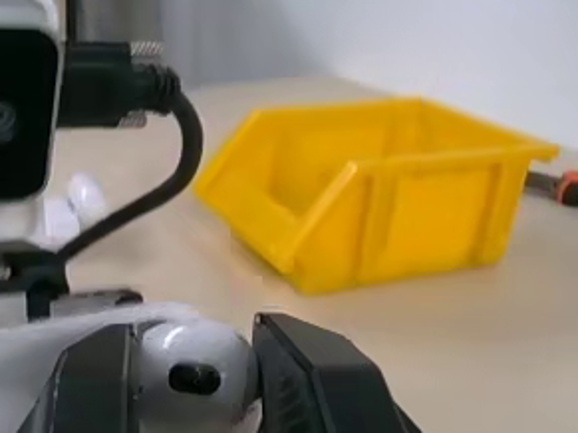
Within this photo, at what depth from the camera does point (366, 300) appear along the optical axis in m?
0.448

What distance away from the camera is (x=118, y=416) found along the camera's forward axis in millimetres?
69

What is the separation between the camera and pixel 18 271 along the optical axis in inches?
6.50

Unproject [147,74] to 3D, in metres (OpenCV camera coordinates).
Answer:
(-0.035, -0.035, 0.194)

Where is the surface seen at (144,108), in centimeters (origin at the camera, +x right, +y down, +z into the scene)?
(-3.6, -2.7, 19.8)

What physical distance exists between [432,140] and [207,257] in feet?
0.643

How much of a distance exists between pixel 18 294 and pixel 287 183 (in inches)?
15.67

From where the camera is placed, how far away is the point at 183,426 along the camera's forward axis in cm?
9.5

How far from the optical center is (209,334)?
0.097 meters

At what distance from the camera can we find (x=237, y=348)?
97 mm

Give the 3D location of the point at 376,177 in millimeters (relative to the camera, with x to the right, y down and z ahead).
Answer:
(45, -20, 445)

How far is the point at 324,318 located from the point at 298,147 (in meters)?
0.162

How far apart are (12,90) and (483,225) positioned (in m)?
0.387

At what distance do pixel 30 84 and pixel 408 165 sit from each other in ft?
1.023

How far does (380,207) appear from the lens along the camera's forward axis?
1.492ft

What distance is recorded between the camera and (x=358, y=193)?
44.3cm

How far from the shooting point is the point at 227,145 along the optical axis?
0.519 metres

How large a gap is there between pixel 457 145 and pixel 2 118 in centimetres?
43.4
